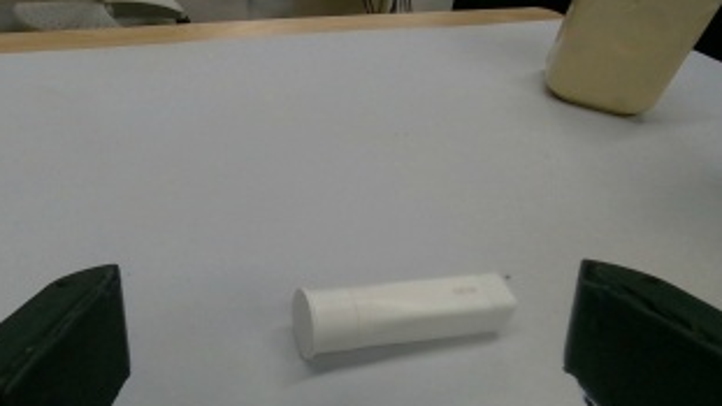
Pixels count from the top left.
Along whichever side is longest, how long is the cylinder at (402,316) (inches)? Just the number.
3.6
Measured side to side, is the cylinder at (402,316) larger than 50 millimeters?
No.
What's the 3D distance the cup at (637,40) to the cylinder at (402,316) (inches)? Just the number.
12.1
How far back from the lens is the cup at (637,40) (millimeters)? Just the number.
351
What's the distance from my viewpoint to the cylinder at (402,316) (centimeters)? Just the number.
19.3
